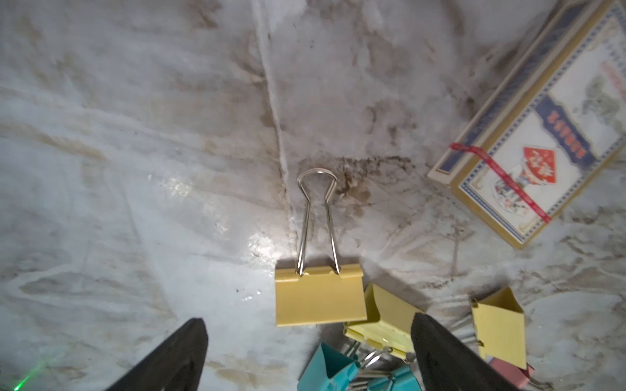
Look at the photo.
The gap between the jaw tips and the pale yellow binder clip @ (x=320, y=292) is about 3 cm.
